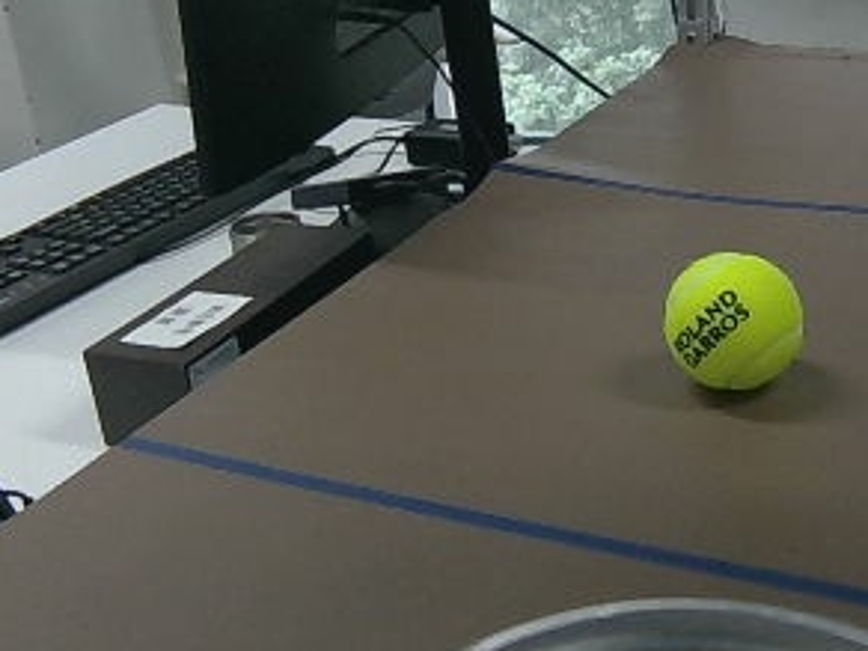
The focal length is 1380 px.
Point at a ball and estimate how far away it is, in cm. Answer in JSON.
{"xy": [729, 322], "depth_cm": 66.0}
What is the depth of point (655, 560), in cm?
56.7
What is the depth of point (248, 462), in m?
0.663
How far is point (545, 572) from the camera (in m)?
0.564
